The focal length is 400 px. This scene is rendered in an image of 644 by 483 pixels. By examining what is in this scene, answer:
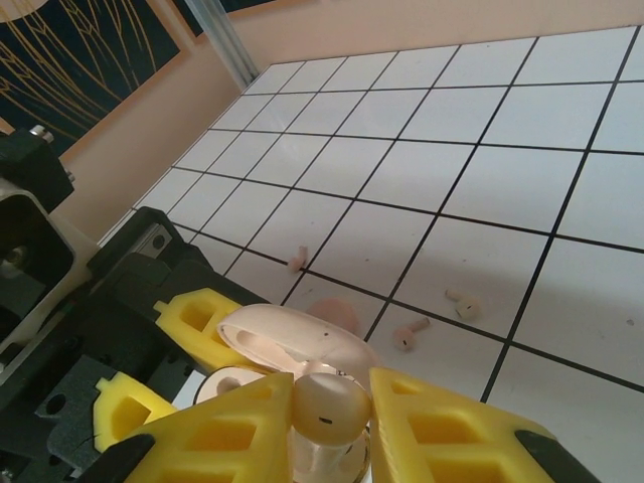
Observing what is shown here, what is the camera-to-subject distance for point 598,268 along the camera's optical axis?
28.6 cm

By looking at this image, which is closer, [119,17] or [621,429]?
[621,429]

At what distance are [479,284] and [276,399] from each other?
0.907ft

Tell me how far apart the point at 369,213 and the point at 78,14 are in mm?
578

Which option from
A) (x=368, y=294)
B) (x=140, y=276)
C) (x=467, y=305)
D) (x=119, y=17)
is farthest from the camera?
(x=119, y=17)

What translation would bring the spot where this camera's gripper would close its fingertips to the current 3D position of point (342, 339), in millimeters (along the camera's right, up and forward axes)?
(3, 10, 12)

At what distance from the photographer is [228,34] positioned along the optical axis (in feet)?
2.576

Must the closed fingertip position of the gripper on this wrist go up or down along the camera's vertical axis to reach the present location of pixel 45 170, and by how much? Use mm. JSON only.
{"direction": "up", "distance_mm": 55}

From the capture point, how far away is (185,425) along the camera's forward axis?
6.7cm

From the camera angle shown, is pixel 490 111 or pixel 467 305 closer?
pixel 467 305

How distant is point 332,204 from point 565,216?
0.229m

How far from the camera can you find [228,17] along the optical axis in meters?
0.767

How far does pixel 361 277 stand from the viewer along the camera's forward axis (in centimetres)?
37.0

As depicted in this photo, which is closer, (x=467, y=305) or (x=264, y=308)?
(x=264, y=308)

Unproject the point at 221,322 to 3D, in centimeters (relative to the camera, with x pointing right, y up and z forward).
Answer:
(-2.9, -2.2, 11.6)

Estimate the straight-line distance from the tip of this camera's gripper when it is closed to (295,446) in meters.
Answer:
0.015

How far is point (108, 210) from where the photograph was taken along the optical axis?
0.705 metres

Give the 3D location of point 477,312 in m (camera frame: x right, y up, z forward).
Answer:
(0.119, -0.051, 0.303)

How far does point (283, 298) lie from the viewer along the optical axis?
395 mm

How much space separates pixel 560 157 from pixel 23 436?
0.417 metres

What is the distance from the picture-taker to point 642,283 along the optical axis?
267 mm

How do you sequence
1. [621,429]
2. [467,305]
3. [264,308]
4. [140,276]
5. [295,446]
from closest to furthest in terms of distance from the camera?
[295,446] → [264,308] → [140,276] → [621,429] → [467,305]

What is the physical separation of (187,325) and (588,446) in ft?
0.776

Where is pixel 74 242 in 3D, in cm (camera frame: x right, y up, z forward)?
(-8.5, 0.1, 13.6)

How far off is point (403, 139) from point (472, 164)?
0.101 m

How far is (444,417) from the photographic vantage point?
0.069m

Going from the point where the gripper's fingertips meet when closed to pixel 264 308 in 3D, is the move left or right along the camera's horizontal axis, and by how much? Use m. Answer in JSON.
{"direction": "left", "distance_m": 0.019}
